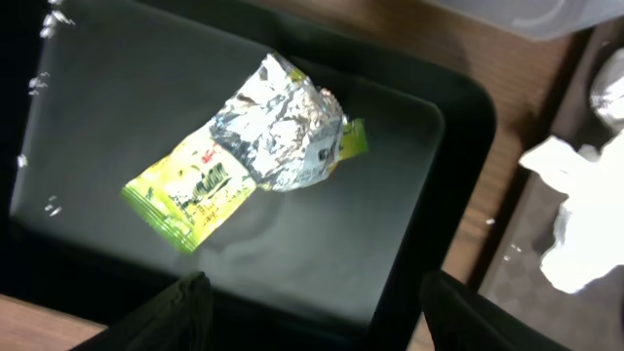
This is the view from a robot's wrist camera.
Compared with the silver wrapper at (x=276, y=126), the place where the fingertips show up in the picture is lower.
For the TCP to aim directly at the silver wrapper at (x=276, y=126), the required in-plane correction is 2 cm to the left and 2 cm up.
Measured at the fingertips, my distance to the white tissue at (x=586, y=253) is 19 cm.
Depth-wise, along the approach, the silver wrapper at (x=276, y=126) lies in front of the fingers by 10 cm.
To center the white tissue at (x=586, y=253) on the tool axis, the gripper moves 16 cm to the right and 5 cm down.
